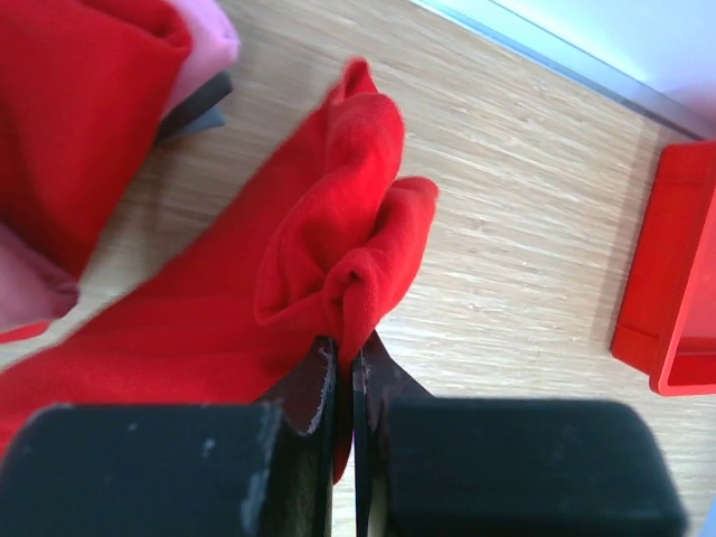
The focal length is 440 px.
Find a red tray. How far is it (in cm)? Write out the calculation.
Position in the image: (680, 269)
Edges: (663, 151), (663, 395)
Size in the image = 395 - 151 = 244 px
Physical size ≈ 27.5 cm
Depth = focal length * physical size / size in the image = 440 * 27.5 / 244 = 49.6 cm
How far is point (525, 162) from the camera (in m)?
0.438
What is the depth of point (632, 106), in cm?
48.0
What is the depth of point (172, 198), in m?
0.328
